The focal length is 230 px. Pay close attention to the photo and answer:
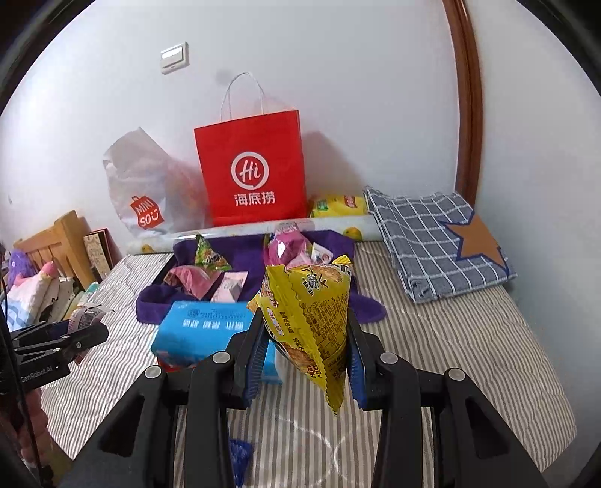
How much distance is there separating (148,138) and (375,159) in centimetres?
57.5

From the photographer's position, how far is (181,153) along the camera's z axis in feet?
1.773

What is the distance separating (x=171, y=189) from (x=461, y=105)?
0.785 meters

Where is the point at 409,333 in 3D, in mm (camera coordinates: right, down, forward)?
(140, 105, 275)

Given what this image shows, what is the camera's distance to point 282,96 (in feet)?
1.545

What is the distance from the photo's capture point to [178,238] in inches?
18.61

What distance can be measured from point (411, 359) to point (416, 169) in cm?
51.5

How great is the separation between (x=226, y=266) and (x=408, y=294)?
0.323 meters

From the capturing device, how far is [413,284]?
31.7cm

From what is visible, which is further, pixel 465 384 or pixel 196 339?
pixel 196 339

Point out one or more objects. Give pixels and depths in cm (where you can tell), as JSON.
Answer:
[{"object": "small blue packet", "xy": [237, 454]}, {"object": "yellow snack bag", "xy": [312, 315], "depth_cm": 8.4}, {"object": "folded checked cloth", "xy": [440, 240], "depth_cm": 40.2}, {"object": "yellow pack", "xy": [338, 205], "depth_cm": 53.1}]

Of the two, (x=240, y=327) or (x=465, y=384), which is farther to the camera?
(x=240, y=327)

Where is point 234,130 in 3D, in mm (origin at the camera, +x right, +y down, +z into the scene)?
(-142, -253, 403)

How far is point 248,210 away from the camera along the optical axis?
0.506 metres

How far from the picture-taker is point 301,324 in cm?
8.3

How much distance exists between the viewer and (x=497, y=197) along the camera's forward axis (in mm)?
419

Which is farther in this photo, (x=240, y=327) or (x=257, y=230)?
(x=257, y=230)

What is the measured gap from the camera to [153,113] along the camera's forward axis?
466mm
